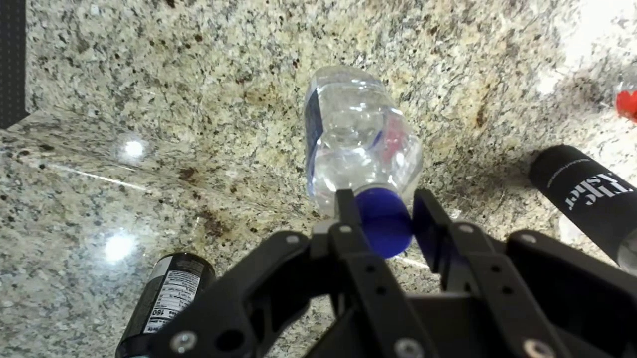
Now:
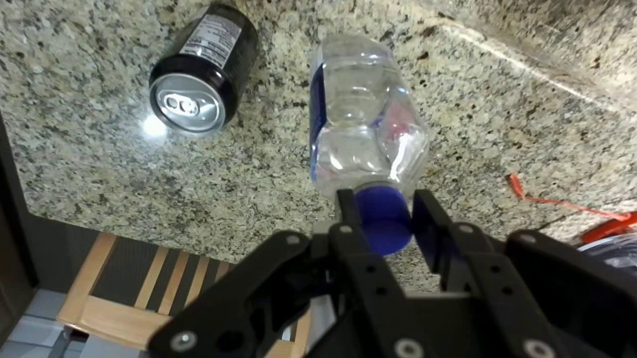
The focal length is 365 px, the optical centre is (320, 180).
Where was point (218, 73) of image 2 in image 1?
hidden
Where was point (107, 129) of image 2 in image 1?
[71, 344]
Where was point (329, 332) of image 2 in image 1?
on the gripper
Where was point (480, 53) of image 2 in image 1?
[403, 267]
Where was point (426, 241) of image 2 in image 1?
on the gripper
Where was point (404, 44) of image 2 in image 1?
hidden
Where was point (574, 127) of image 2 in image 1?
hidden
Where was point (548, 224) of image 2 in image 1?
out of view
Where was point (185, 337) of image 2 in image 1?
on the gripper
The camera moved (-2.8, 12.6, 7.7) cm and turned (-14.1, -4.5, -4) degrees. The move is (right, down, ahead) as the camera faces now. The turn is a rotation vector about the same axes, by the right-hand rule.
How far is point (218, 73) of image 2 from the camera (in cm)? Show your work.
Match in image 1: hidden, so can't triangulate
Estimated depth ≈ 25.7 cm
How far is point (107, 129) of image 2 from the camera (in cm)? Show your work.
Match in image 1: (71, 344)
Lens distortion: small
With the camera's turn undone = (71, 344) rotated by (14.1, 4.5, 4) degrees = (119, 226)
Shift in y = 226 − 129 = 97 px
Pixels from centre = 226 − 180 = 46 px
Depth = (focal length × move down − pixels from centre × move ahead) / shift = (365 × 12.6 − 46 × 7.7) / 97 = (4599 − 354.2) / 97 = 4244.8 / 97 = 43.8 cm
